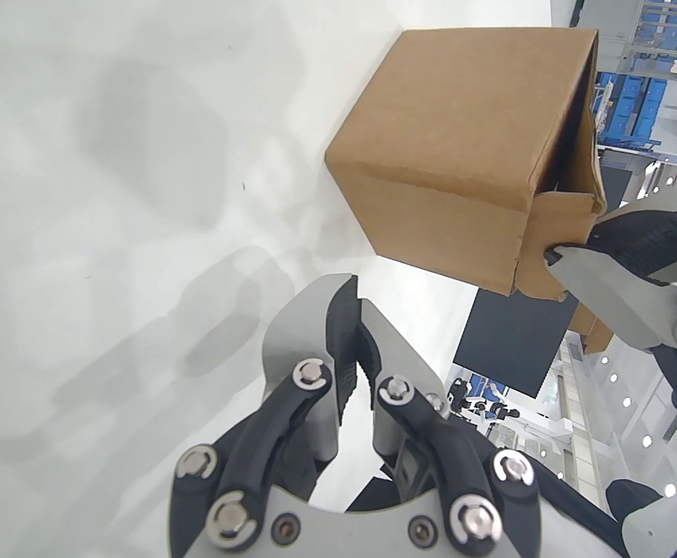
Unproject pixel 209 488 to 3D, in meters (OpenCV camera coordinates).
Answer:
(-0.026, 0.042, 0.061)

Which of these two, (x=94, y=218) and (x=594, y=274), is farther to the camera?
(x=594, y=274)

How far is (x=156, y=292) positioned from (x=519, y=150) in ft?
0.385

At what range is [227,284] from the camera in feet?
0.372

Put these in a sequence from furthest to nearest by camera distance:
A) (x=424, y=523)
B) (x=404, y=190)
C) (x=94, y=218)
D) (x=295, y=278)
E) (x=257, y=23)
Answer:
(x=295, y=278), (x=404, y=190), (x=257, y=23), (x=94, y=218), (x=424, y=523)

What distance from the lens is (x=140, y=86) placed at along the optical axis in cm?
7.8

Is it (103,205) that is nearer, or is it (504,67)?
(103,205)

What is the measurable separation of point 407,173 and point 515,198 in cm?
3.6

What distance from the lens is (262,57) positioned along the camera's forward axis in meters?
0.103

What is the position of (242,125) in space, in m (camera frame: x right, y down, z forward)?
(-0.029, -0.047, 0.103)

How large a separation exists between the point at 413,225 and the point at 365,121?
0.045m

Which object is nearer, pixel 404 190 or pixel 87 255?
pixel 87 255

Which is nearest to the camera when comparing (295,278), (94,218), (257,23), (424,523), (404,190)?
(424,523)

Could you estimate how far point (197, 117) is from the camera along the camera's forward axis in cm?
9.1

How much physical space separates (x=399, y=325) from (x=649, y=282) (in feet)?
0.627

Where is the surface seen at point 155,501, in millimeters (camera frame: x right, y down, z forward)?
(-67, 81, 110)

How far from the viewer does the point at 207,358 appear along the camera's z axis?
0.373 feet

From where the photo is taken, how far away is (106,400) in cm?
8.9

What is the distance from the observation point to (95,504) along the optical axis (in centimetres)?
9.1

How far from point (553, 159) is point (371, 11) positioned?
0.098m

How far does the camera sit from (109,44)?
0.232 ft

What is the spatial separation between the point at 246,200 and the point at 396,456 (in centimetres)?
9.1

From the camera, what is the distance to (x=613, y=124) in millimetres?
5350
